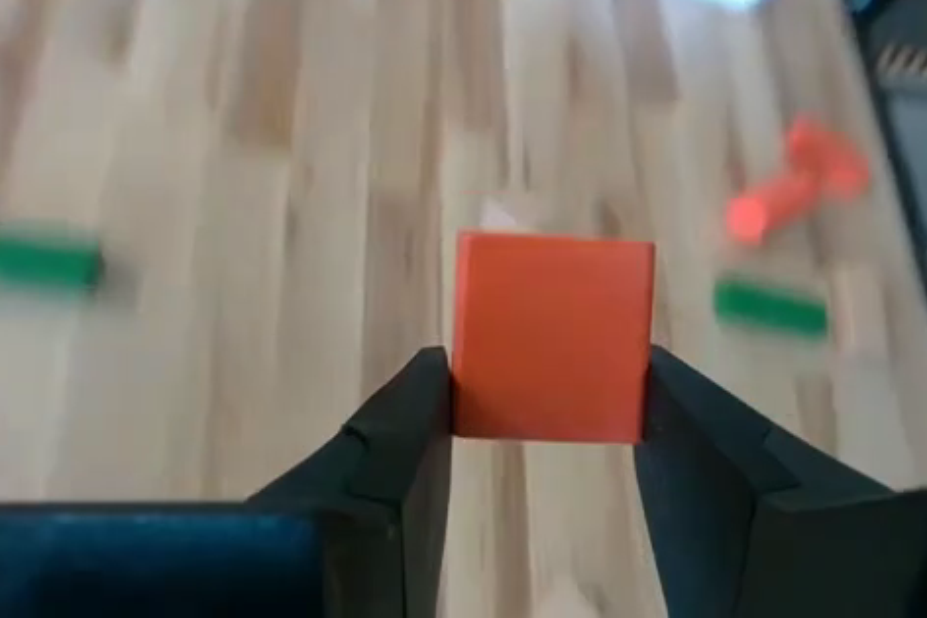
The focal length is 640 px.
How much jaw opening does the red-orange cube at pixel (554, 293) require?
Roughly 29 mm.
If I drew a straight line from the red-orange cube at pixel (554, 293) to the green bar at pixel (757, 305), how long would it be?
roughly 350 mm
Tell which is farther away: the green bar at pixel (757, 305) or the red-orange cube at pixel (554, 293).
My answer is the green bar.
